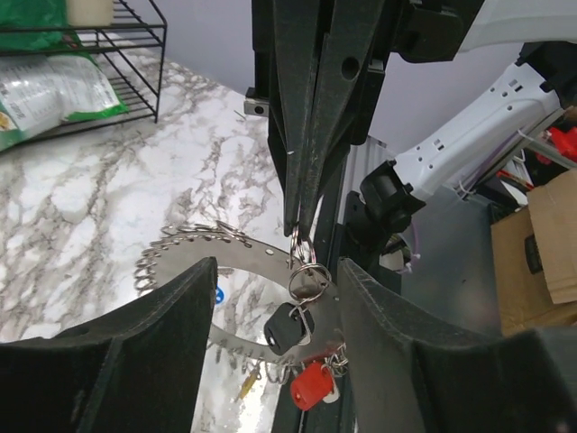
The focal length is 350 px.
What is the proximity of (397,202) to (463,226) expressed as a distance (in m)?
0.344

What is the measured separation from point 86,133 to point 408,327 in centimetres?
57.9

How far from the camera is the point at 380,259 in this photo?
1.964ft

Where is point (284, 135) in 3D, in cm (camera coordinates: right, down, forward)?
(-0.3, -4.3, 18.1)

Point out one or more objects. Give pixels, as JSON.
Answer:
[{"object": "red key", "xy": [311, 383]}, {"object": "black key", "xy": [288, 329]}, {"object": "keyring", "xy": [244, 257]}]

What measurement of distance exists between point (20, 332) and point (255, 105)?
0.335m

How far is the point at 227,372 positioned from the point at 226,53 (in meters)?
0.617

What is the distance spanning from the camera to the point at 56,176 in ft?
1.525

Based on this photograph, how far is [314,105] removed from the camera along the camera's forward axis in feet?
0.534

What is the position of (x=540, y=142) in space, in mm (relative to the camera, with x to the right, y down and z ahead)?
(828, -258, 1158)

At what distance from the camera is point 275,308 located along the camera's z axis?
47.3cm

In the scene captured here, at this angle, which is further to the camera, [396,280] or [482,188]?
[482,188]

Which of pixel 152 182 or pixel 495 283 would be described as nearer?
pixel 152 182

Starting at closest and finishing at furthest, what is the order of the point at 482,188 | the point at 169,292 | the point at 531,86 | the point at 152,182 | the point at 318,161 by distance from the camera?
the point at 169,292, the point at 318,161, the point at 531,86, the point at 152,182, the point at 482,188

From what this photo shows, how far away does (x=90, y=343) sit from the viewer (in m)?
0.061

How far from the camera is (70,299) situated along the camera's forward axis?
0.383m

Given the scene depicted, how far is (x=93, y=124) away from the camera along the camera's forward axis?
0.529 m

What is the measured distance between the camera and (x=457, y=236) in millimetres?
720
